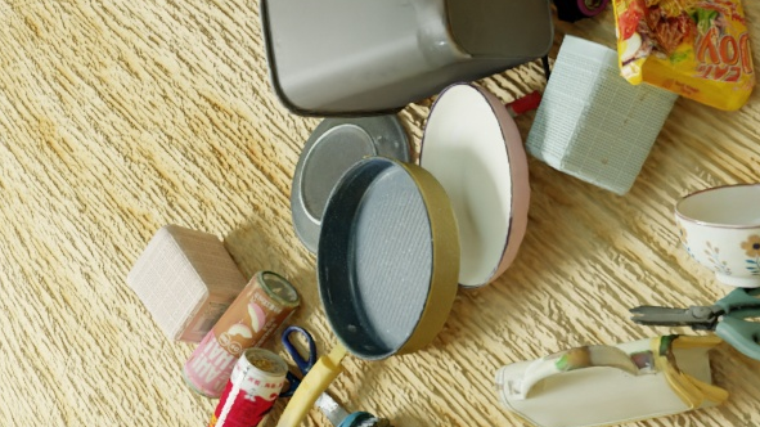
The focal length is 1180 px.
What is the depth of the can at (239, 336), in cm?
127.4
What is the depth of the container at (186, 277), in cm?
132.1
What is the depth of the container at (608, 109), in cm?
102.8
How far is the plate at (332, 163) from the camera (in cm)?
126.5
